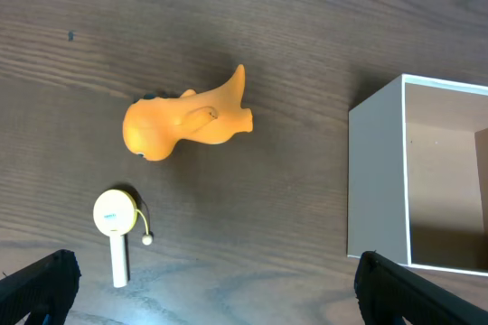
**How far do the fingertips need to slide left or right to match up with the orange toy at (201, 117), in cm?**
Around 1.0 cm left.

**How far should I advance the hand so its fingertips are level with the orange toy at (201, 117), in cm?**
Still 20.8 cm.

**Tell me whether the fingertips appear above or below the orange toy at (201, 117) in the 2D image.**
In the 2D image, the fingertips are below the orange toy at (201, 117).

